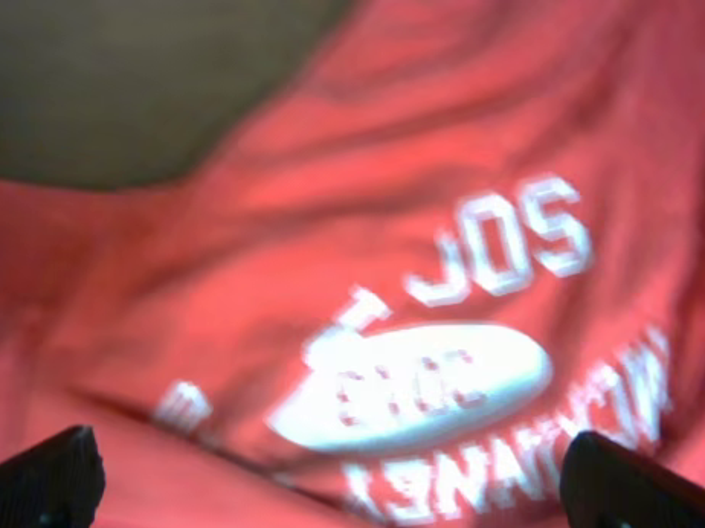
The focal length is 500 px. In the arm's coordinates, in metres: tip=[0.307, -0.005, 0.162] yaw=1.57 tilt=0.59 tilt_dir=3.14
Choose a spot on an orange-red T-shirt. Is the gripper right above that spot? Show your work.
Orange-red T-shirt: pixel (479, 260)
Going straight down, the gripper lands at: (332, 390)
Offset right in the image ≈ 0.082 m
Offset up in the image ≈ 0.072 m
Image right, in the arm's axes = (cos(yaw), sin(yaw)) = (cos(1.57), sin(1.57)) = (0.001, 1.000)
Image up, in the arm's axes = (-sin(yaw), cos(yaw)) = (-1.000, 0.001)
Move = offset right × image right + offset up × image up = 0.082 × (0.001, 1.000) + 0.072 × (-1.000, 0.001) = (-0.072, 0.082) m
Goal = tip + move = (0.307, -0.005) + (-0.072, 0.082) = (0.235, 0.077) m
Distance to move = √((-0.072)² + 0.082²) = 0.109 m
Lined up (within 0.02 m)? 0.109 ≥ 0.02, so no
